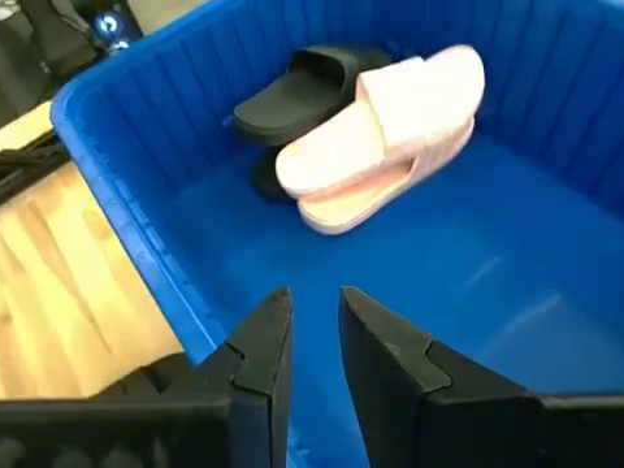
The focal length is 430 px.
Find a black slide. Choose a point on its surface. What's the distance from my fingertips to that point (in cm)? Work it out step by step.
Where the fingertips would meet: at (324, 307), depth ≈ 10.9 cm
Black slide: at (310, 92), depth ≈ 51.4 cm
Ahead = object depth - fingertip depth = 51.4 - 10.9 = 40.5 cm
Right of the fingertips ≈ 2.2 cm
Down from the fingertips ≈ -19.1 cm
Total distance = sqrt(ahead^2 + right^2 + down^2) = sqrt(40.5^2 + 2.2^2 + (-19.1)^2) = 44.8 cm
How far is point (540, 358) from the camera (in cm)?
40.0
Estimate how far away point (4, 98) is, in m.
2.366
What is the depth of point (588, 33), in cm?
37.1
